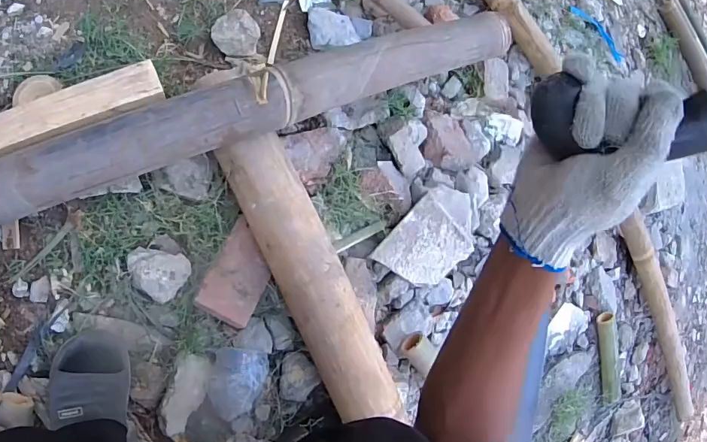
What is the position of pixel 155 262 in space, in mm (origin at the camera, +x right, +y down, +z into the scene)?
(-250, 56, 550)

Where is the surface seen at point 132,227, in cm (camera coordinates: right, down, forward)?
(-28.8, 1.1, 56.1)

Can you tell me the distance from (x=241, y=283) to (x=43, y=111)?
0.337 m

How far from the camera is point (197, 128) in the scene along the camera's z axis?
0.468 meters

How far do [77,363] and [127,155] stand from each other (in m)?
0.274

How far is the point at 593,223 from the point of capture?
263 millimetres

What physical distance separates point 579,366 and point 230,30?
897 mm

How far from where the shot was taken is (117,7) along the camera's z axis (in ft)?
1.874

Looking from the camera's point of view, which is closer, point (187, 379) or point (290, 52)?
point (187, 379)

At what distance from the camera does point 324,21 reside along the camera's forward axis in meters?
0.696

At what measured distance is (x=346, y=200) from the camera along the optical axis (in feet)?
2.272

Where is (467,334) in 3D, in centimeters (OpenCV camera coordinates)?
(9.3, 8.8, 35.0)

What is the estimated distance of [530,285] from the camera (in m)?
0.310

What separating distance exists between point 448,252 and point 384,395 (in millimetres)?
247

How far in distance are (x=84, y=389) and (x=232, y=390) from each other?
0.689 feet

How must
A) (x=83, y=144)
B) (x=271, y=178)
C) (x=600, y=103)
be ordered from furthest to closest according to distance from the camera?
(x=271, y=178), (x=83, y=144), (x=600, y=103)

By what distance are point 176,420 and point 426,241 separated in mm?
444

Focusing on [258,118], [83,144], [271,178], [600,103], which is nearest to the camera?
[600,103]

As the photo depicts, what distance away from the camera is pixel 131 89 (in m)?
0.459

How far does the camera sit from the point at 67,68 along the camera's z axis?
1.737 ft

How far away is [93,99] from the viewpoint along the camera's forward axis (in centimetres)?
44.8

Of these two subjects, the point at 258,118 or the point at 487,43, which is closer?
the point at 258,118

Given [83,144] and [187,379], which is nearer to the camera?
[83,144]
